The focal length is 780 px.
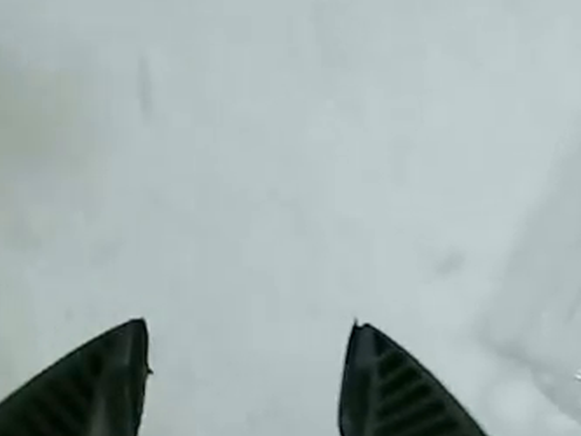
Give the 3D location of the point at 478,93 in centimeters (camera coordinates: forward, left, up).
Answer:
(21.2, -4.8, 3.2)

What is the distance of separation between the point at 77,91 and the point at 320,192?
0.221 ft

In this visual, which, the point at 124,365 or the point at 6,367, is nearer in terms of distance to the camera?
the point at 124,365

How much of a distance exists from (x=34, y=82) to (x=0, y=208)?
33mm

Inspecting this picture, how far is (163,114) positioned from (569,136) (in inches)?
4.23

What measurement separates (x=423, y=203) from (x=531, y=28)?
5.1cm

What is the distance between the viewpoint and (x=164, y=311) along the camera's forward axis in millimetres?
210

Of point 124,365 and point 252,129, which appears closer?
point 124,365

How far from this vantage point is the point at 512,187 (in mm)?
219

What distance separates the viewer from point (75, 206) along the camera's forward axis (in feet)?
0.65

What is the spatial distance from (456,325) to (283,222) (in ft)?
0.19

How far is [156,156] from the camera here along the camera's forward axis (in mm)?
199

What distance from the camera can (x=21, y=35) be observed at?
187 mm

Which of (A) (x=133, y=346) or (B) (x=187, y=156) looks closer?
(A) (x=133, y=346)

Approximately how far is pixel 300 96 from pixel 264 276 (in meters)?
0.05

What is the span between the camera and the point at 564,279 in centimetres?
22.9

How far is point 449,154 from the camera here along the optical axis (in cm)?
21.4

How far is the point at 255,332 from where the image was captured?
216 mm

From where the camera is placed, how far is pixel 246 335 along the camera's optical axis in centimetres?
21.6

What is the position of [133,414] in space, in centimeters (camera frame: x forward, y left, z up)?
(12.4, 2.5, -3.2)

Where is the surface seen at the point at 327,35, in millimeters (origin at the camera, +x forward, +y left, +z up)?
(201, -9, 45)
